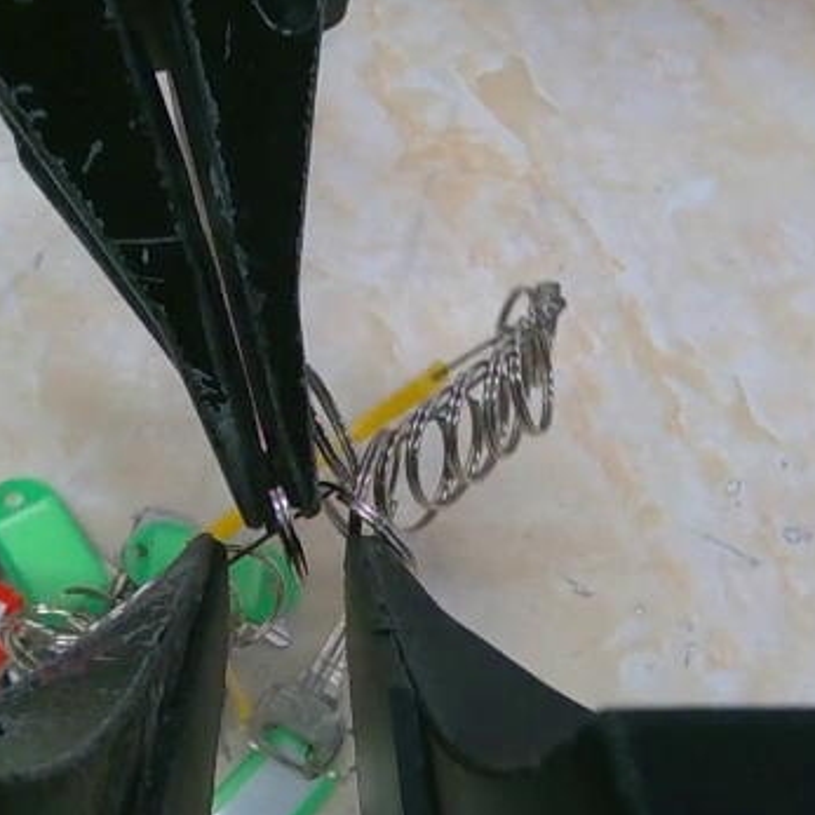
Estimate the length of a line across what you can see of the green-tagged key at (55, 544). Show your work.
True span ≈ 2.2 cm
Edges: (8, 574), (82, 528)
Apparent span = √((82 - 8)² + (574 - 528)²) = 87 px
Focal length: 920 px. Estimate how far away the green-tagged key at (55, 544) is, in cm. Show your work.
Depth = focal length · true span / apparent span = 920 · 2.2 / 87 = 23.3 cm
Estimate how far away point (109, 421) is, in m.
0.272
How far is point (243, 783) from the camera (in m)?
0.239
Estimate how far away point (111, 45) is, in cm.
9.7
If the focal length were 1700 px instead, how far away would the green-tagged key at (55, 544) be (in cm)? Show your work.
Depth = focal length · true span / apparent span = 1700 · 2.2 / 87 = 43.0 cm
